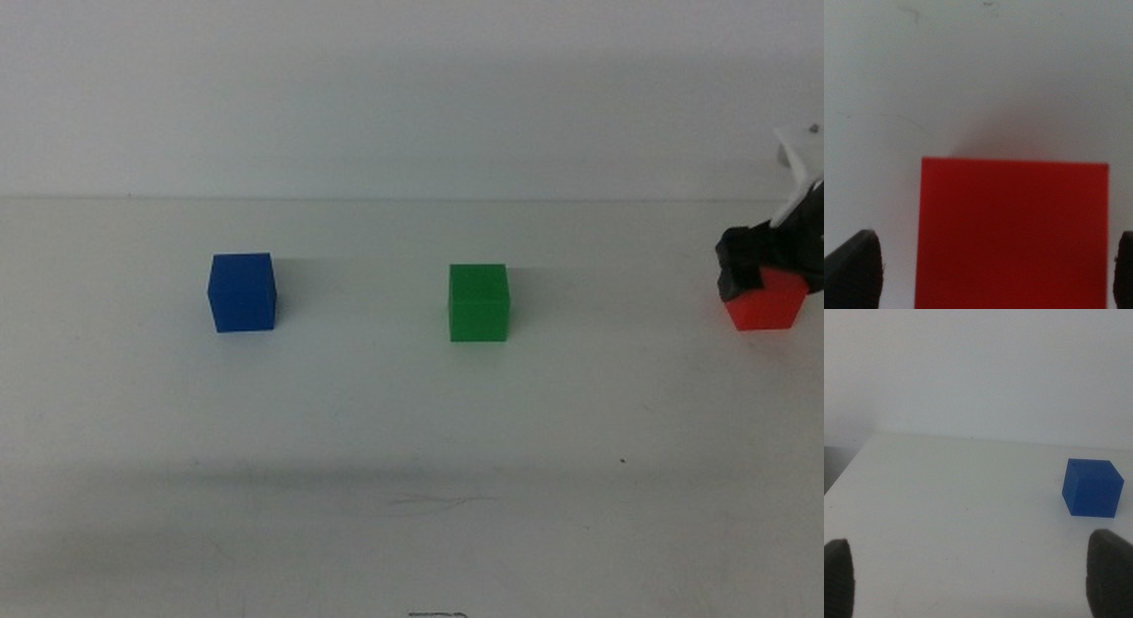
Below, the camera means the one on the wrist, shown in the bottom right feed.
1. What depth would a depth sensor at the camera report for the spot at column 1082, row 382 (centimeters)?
60.6 cm
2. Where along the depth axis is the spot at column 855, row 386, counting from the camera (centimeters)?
62.7 cm
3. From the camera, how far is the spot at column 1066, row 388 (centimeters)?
61.2 cm
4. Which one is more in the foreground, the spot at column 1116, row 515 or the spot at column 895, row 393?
The spot at column 1116, row 515
